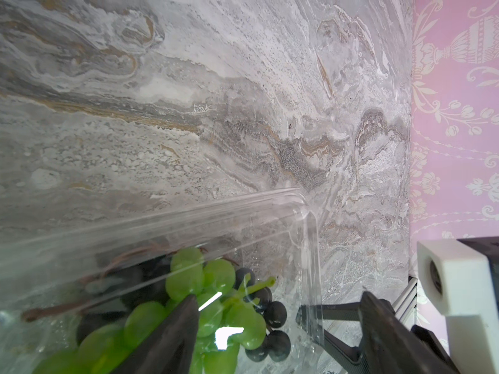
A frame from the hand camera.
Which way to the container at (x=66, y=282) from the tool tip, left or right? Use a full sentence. With the gripper as reference, the container at (x=66, y=282) sits to the left.
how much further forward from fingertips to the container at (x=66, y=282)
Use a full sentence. Along the gripper's pointing direction, the container at (x=66, y=282) lies ahead of the fingertips by 15mm.
